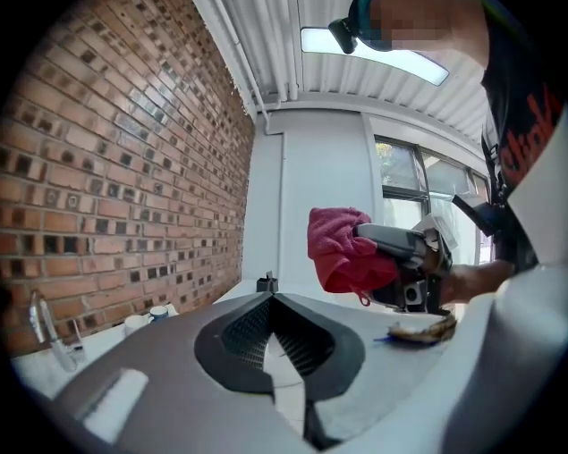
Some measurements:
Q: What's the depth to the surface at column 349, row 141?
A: 124 centimetres
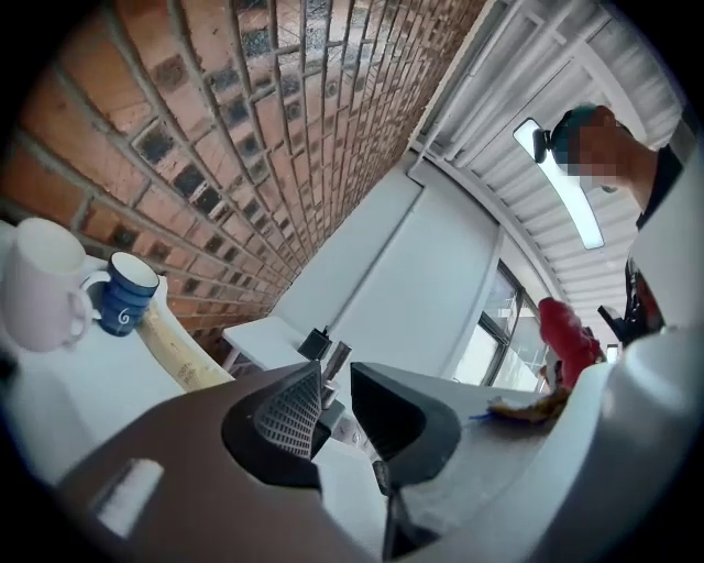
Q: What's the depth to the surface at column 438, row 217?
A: 133 centimetres
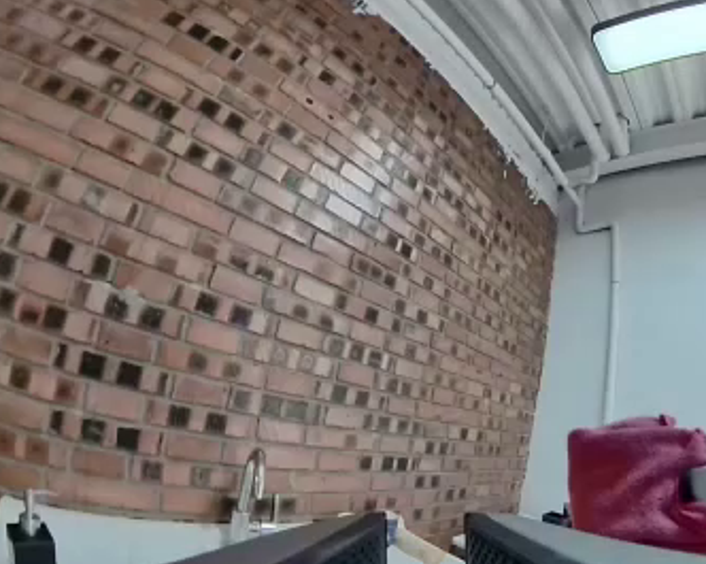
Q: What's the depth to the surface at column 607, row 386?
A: 109 centimetres
